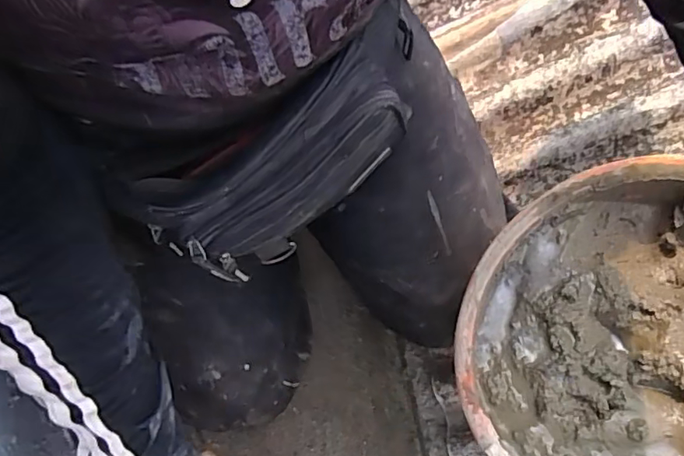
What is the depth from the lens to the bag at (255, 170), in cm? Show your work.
Edges: (111, 209), (389, 52)
Actual size across the view: about 22.5 cm
Size in the image = sqrt((389 - 111)^2 + (209 - 52)^2) = 319 px
Focal length: about 540 px
Distance from the camera = focal length * actual size / size in the image = 540 * 22.5 / 319 = 38.1 cm
